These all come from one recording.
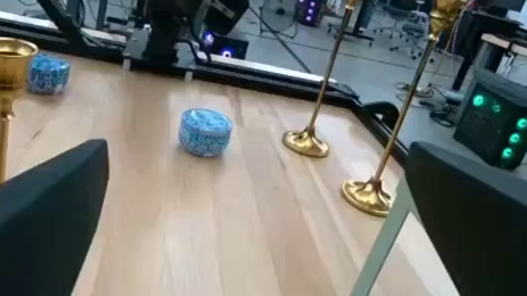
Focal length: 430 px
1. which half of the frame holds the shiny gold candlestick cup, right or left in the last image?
left
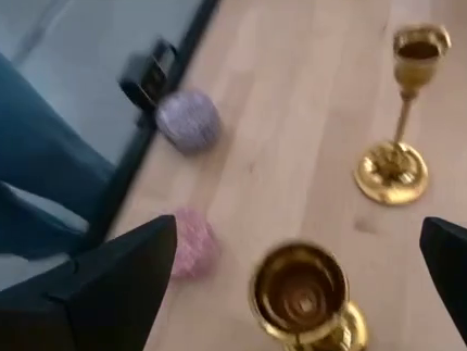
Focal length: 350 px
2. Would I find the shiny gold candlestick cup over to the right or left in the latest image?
right
